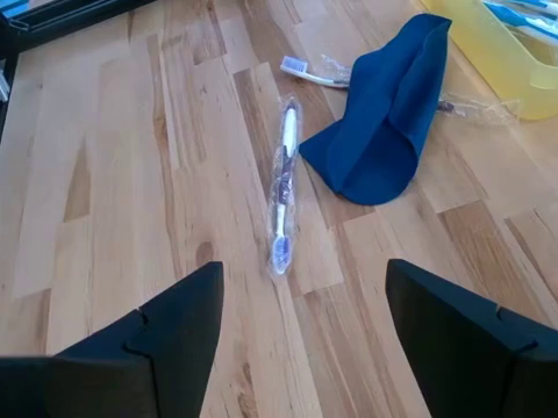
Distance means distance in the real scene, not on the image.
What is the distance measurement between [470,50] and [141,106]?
1.202 ft

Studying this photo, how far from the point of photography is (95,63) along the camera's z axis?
522mm

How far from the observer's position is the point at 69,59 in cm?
54.0

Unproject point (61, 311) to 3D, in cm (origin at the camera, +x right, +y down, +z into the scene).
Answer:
(-19.9, 9.4, 33.9)

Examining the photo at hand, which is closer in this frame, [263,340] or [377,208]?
[263,340]

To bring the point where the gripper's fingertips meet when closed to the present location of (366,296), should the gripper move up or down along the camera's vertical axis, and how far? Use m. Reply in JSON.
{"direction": "down", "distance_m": 0.048}

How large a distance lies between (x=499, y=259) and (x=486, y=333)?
0.25 m

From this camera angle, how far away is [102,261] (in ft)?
1.17

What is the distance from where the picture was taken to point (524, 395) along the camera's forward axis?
0.06 meters

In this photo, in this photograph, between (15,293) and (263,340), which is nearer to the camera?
(263,340)

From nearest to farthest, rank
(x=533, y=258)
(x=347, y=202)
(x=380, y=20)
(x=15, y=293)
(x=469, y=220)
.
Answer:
(x=533, y=258)
(x=469, y=220)
(x=347, y=202)
(x=15, y=293)
(x=380, y=20)

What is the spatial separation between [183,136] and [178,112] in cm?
4.0

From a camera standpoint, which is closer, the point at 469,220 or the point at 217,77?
the point at 469,220

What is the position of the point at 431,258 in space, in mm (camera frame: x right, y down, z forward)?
(118, 38, 292)

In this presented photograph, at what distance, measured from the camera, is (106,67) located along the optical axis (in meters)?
0.51

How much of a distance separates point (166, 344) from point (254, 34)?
1.573ft

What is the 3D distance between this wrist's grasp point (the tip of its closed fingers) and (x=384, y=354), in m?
0.19

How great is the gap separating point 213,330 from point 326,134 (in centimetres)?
29.8

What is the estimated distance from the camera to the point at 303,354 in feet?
0.91

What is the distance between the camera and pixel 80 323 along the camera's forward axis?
33.0cm

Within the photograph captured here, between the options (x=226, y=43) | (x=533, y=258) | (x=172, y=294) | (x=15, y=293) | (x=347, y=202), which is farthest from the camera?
(x=226, y=43)

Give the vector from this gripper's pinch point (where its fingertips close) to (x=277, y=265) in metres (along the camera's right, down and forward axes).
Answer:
(-0.011, 0.027, 0.197)

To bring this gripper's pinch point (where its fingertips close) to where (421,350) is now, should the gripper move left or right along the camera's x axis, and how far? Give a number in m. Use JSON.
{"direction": "right", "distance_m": 0.023}

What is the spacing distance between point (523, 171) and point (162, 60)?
43.0cm

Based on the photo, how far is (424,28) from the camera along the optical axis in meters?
0.35

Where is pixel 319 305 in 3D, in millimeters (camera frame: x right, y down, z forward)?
(31, 75, 293)

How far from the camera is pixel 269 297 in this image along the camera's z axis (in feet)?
1.00
